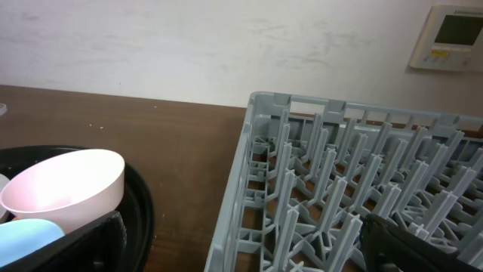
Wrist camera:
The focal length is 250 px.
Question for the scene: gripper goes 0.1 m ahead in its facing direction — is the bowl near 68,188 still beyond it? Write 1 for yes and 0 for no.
1
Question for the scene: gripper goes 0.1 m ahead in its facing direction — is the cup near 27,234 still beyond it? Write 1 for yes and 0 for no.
0
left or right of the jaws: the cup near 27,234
Left
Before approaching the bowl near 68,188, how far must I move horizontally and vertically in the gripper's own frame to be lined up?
0.232 m to the left, then 0.130 m down
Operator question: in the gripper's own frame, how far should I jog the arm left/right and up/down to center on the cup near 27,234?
0.158 m to the left, then 0.071 m down
